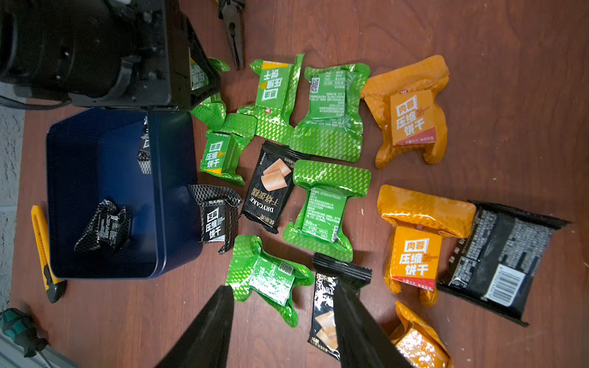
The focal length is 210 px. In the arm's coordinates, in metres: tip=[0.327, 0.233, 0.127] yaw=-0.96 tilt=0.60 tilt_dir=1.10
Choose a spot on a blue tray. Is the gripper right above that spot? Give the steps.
Blue tray: at (173, 191)
Going straight down, the gripper lands at: (321, 248)
Gap right in the image: about -0.155 m
Gap up in the image: about 0.049 m
Image right, in the arm's axes = (cos(yaw), sin(yaw)) = (cos(-0.96), sin(-0.96)) = (0.574, -0.819)
Image up, in the arm's axes = (-sin(yaw), cos(yaw)) = (0.819, 0.574)
Move = gap right * image right + gap up * image up = -0.155 * (0.574, -0.819) + 0.049 * (0.819, 0.574) = (-0.049, 0.155) m
New position = tip + move = (0.327, 0.233) + (-0.049, 0.155) = (0.278, 0.388) m
Distance to move = sqrt((-0.049)^2 + 0.155^2) = 0.163 m
Lined up (within 0.02 m)? 0.163 >= 0.02, so no
